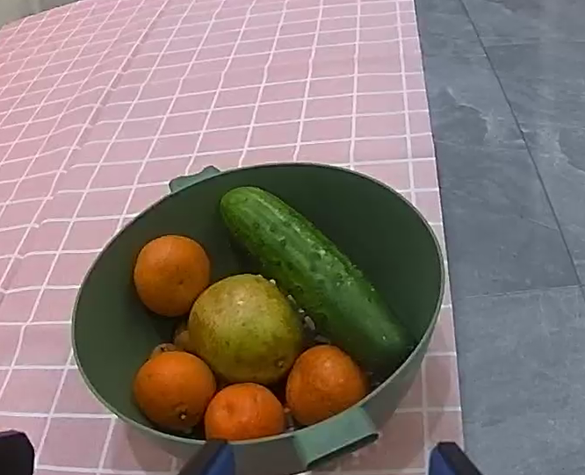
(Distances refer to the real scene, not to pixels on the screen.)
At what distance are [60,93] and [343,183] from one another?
0.497 metres

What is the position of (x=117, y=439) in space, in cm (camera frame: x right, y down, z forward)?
(-10.7, 11.9, 37.4)

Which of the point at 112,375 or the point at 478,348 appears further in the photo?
the point at 478,348

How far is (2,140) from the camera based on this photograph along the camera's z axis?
2.292ft

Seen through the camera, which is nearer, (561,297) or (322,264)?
(322,264)

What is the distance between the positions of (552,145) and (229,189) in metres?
0.948

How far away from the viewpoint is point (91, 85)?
73.9 cm

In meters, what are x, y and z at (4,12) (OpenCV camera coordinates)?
(-0.554, -0.440, 1.133)

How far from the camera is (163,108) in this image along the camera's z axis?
66.7 cm

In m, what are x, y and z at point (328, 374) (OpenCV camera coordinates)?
(0.018, 0.070, 0.332)

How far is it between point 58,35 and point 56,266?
1.815 ft

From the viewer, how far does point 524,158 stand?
1168mm

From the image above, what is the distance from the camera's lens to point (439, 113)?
4.330 ft

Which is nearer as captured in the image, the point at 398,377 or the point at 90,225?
the point at 398,377

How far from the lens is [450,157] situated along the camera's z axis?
120.2 centimetres

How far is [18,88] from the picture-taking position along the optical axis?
0.799m

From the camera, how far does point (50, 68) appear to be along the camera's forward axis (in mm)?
828

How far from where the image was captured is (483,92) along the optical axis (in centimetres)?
135.9

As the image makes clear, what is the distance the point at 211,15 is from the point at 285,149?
36.9 cm

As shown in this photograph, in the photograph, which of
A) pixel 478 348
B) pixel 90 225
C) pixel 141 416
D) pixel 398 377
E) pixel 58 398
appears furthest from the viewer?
pixel 478 348

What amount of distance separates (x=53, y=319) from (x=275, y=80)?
0.338 metres

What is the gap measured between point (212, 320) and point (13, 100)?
22.45 inches

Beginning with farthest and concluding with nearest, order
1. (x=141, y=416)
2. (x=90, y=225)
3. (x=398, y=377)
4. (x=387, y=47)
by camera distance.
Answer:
(x=387, y=47) → (x=90, y=225) → (x=141, y=416) → (x=398, y=377)
